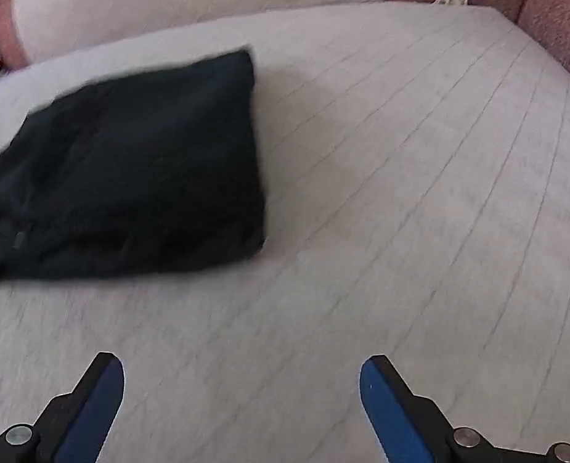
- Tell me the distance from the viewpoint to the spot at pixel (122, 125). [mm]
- 223mm
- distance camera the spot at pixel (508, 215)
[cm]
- 19.8cm
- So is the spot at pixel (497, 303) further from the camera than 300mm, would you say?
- no
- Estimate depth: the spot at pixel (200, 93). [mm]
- 224mm
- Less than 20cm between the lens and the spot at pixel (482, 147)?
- no
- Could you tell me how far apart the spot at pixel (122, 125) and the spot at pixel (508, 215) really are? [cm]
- 24.5cm
